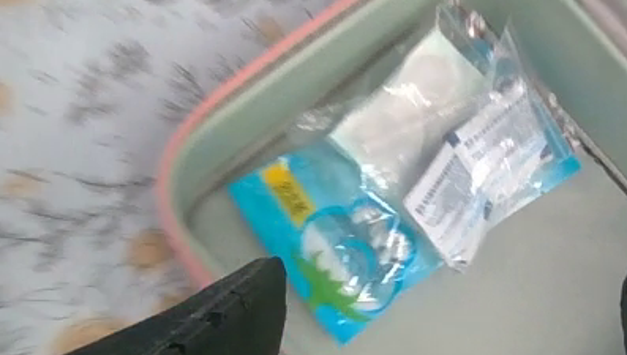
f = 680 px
The z-distance from the camera to pixel x=338, y=212 is 13.5 inches.
Measured from the camera, pixel x=382, y=316 is 13.7 inches away.
Pixel x=187, y=344 lies at roughly 4.0 inches from the camera.
Relative to the camera, pixel x=473, y=198 sits at a depth of 13.9 inches.
The distance from pixel x=473, y=198 to pixel x=338, y=212 is 2.8 inches.
From the lens, pixel x=455, y=150 is about 14.0 inches away.
